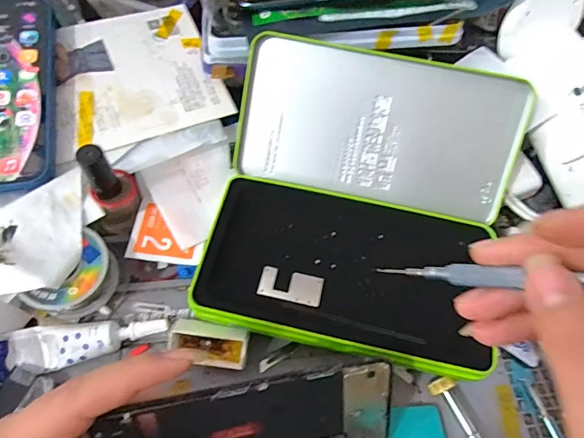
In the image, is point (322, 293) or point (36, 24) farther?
point (36, 24)

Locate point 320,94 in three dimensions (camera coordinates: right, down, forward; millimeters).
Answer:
(20, -89, 298)

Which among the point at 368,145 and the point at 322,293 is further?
the point at 368,145

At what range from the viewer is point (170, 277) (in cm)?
29.5

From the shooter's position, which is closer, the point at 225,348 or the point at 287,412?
the point at 287,412

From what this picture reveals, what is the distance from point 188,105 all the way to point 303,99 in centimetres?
9.1

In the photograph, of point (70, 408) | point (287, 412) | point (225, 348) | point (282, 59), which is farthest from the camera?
point (282, 59)

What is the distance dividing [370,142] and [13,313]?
0.258 meters

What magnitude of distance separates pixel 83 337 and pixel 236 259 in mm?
105

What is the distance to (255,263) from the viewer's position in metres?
0.275

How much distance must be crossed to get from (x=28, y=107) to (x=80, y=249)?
11.2 cm

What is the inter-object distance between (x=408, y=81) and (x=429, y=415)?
0.218 meters

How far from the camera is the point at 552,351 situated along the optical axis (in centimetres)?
14.5

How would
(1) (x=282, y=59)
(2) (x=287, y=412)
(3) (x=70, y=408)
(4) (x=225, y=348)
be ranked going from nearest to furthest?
(3) (x=70, y=408), (2) (x=287, y=412), (4) (x=225, y=348), (1) (x=282, y=59)

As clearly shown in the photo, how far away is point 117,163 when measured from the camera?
293mm

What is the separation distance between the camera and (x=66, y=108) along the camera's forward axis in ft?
0.991

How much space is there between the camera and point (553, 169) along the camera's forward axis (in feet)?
0.996

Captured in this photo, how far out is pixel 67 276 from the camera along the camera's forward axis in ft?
0.826

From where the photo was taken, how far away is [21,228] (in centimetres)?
26.1

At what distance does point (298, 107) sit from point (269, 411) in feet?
0.661

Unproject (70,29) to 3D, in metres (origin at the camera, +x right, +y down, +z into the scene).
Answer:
(-0.176, -0.151, 0.332)

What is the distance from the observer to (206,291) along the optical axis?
25.9 centimetres

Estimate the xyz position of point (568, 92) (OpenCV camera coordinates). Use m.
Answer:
(0.201, -0.093, 0.303)
